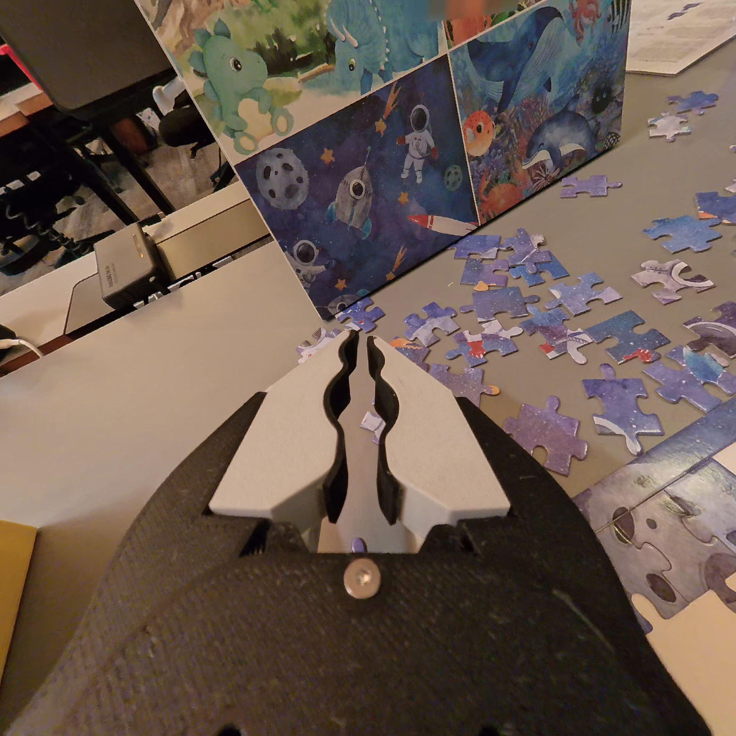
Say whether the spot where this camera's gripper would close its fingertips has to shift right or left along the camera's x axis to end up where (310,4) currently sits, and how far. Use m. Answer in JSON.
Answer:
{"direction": "left", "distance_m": 0.029}

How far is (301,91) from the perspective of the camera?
171 millimetres

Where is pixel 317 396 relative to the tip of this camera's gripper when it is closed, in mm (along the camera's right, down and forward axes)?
(-16, 23, -57)

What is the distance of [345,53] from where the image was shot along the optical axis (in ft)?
0.56

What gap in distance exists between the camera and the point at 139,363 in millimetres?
266

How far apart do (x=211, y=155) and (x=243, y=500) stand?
3.27 m

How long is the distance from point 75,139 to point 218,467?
330.3cm

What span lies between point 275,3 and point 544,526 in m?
0.24

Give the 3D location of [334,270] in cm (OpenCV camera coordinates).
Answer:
(-2.4, -7.0, 22.2)

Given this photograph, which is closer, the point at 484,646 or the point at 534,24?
the point at 484,646

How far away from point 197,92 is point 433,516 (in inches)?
8.54

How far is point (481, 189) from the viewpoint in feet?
0.79

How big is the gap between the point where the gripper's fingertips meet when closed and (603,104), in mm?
286

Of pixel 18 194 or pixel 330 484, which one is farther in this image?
pixel 18 194

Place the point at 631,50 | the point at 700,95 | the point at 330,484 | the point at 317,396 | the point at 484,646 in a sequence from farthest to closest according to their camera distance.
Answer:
the point at 631,50 > the point at 700,95 > the point at 317,396 > the point at 330,484 > the point at 484,646

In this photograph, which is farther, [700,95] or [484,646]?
[700,95]

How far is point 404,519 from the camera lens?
76mm

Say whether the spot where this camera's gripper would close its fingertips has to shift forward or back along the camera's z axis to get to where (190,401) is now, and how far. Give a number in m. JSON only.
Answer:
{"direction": "forward", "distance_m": 0.077}

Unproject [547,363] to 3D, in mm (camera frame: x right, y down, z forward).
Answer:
(105, -3, 181)

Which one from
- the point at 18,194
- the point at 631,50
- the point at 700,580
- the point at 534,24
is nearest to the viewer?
the point at 700,580

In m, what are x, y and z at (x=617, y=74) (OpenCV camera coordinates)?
(0.192, -0.226, 0.238)

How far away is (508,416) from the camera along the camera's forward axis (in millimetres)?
169

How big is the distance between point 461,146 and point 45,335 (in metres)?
0.44

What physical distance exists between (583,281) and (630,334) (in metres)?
0.05

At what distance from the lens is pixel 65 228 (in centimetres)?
239.9

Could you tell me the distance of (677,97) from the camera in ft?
0.93

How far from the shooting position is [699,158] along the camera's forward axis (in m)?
0.24
